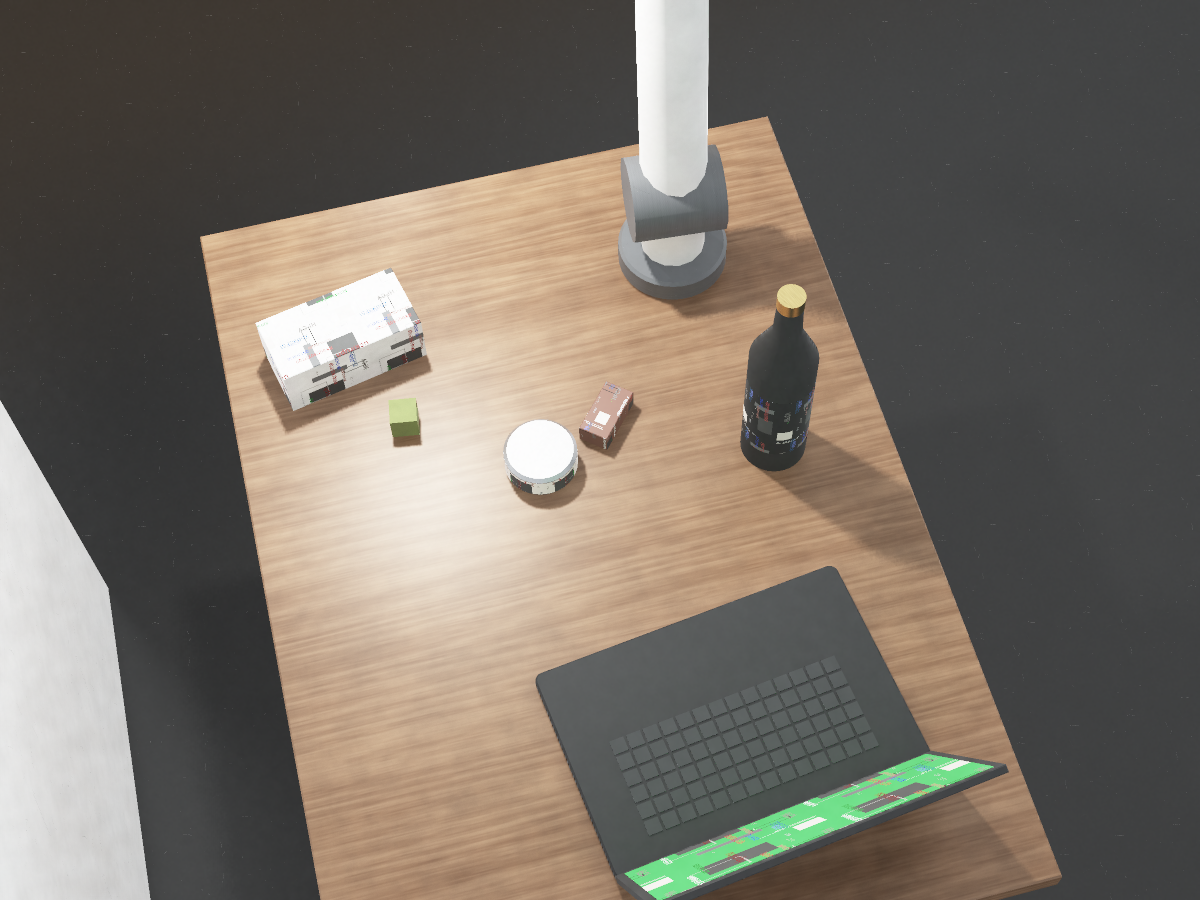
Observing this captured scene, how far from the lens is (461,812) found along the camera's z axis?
6.359 ft

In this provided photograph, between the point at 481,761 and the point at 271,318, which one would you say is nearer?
the point at 481,761

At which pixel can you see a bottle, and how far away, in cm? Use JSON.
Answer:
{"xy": [780, 387], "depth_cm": 197.5}

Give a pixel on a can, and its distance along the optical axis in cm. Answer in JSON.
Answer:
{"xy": [540, 456], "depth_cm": 210.9}

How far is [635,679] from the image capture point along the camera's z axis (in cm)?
199.6

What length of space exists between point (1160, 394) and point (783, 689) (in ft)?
4.820

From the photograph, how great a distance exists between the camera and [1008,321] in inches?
128.63

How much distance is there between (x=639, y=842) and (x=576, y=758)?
0.113 metres

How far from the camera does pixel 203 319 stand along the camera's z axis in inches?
129.85

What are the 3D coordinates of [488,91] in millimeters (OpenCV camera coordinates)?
(-214, -688, 3548)

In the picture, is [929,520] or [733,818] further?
[929,520]

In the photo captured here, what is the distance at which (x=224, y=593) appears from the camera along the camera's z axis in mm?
3029

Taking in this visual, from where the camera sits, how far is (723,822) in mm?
1916

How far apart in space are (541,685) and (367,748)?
19.7 centimetres

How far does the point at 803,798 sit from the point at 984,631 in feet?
3.689

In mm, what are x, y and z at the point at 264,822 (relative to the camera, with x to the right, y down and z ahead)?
(-515, 571, 2835)

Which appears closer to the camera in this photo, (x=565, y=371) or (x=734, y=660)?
(x=734, y=660)

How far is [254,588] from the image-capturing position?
3033mm

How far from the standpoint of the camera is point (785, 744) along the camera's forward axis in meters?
1.956
